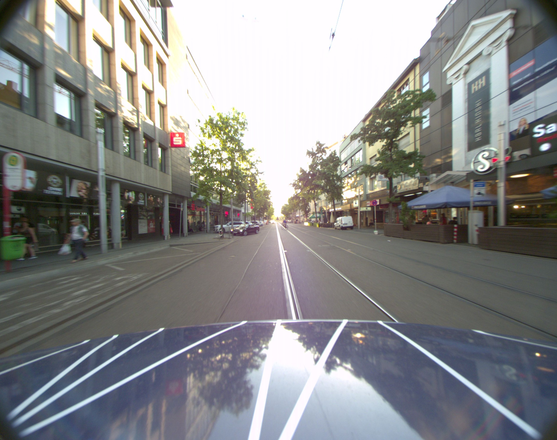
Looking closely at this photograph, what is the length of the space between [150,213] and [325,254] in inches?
683

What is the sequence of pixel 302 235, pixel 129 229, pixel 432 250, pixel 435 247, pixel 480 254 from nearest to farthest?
pixel 480 254 → pixel 432 250 → pixel 435 247 → pixel 129 229 → pixel 302 235

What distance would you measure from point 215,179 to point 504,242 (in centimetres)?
1667

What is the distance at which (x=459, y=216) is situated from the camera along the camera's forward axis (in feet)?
51.1

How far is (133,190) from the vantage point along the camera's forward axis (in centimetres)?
1362

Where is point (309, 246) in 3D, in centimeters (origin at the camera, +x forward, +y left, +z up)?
(1184, -183, -147)

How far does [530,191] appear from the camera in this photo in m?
10.4

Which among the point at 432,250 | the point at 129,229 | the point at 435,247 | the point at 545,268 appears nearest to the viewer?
the point at 545,268

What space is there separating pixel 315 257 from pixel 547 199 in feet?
25.4

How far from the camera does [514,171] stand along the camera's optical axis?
9558mm

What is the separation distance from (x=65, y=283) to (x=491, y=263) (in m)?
13.5

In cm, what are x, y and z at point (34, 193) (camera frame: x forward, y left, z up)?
(735, 919, 109)

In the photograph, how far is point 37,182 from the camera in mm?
7428

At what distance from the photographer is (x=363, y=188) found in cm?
3093

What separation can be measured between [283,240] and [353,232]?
10.8 m

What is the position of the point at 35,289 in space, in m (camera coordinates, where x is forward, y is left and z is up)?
(5.16, 6.44, -1.78)

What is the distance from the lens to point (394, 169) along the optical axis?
15.0 meters

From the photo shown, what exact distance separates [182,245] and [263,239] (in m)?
6.39

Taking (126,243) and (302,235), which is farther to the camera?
(302,235)

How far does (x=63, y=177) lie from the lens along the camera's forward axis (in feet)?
31.1

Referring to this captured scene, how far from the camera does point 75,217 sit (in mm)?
15751

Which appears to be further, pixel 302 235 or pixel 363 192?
pixel 363 192

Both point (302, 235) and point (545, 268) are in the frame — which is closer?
point (545, 268)
